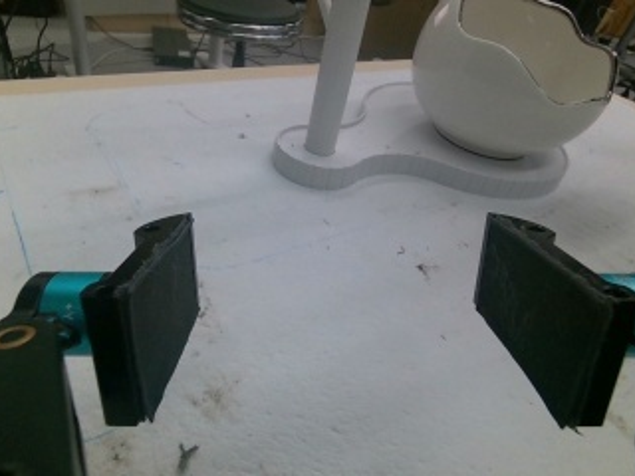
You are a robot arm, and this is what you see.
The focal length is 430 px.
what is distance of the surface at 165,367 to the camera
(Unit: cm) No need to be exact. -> 8 centimetres, roughly.
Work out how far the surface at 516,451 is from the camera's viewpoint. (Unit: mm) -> Roughly 161 millimetres.
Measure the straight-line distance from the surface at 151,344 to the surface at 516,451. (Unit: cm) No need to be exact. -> Just about 15 centimetres.
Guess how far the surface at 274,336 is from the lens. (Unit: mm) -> The depth is 179 millimetres.
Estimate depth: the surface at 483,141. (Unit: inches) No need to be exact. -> 12 inches.
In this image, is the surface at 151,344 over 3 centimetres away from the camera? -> yes
